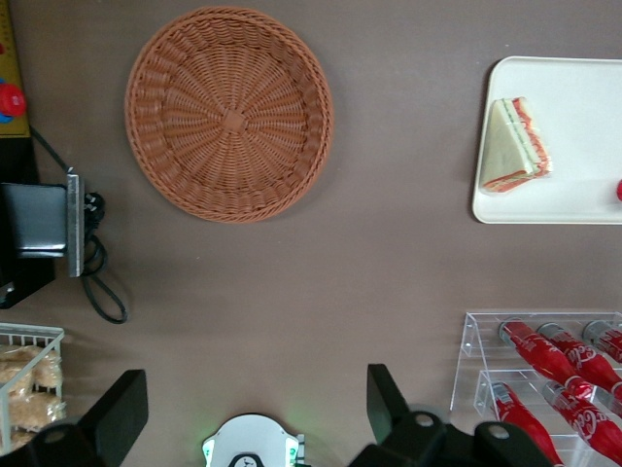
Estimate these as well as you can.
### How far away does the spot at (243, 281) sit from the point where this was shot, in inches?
26.0 inches

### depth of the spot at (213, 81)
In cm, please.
56.2 centimetres

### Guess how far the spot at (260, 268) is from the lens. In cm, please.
65.6 centimetres

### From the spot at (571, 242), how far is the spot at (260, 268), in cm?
56.2 centimetres

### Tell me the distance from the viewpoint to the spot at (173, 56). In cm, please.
53.6 centimetres

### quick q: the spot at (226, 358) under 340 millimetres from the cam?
no

